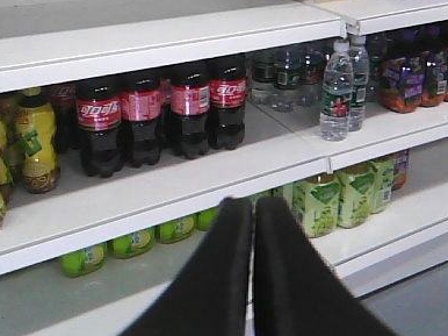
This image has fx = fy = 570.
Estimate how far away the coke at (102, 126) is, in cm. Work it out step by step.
Real span ≈ 6.9 cm
Edges: (79, 129), (118, 125)
Span in the image = √((118 − 79)² + (129 − 125)²) = 39 px
Depth = focal length × real span ÷ span in the image = 570 × 6.9 ÷ 39 = 100.8 cm
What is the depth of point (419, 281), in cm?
147.5
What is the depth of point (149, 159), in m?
1.122
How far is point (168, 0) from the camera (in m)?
1.158
